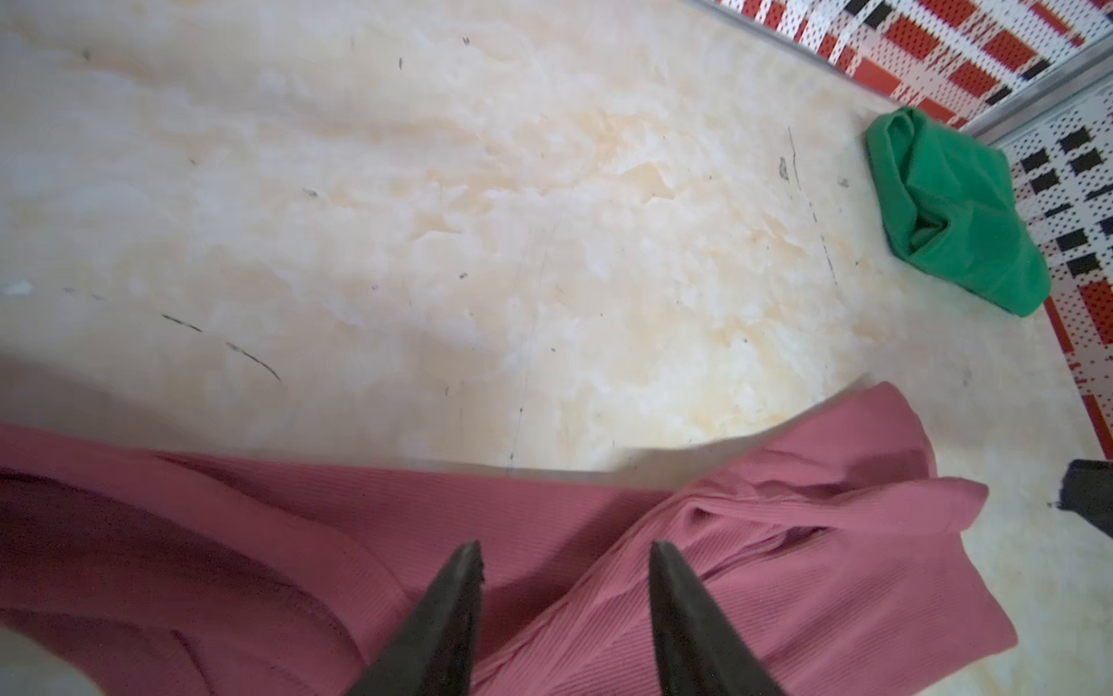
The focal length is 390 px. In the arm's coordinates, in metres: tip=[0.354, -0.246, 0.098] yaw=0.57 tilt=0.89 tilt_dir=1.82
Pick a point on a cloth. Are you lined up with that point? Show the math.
Cloth: at (956, 230)
Where the gripper would land if lowered straight down: (490, 544)
Error right in the image ≈ 0.365 m
Error up in the image ≈ 0.209 m
Image right, in the arm's axes = (cos(yaw), sin(yaw)) = (cos(0.57), sin(0.57)) = (0.842, 0.540)
Image up, in the arm's axes = (-sin(yaw), cos(yaw)) = (-0.540, 0.842)
Move = error right * image right + error up * image up = 0.365 * (0.842, 0.540) + 0.209 * (-0.540, 0.842) = (0.194, 0.373) m
New position = tip + move = (0.354, -0.246) + (0.194, 0.373) = (0.548, 0.127) m
Length of the move = sqrt(0.194^2 + 0.373^2) = 0.420 m
Lined up (within 0.02 m)? 0.420 >= 0.02, so no
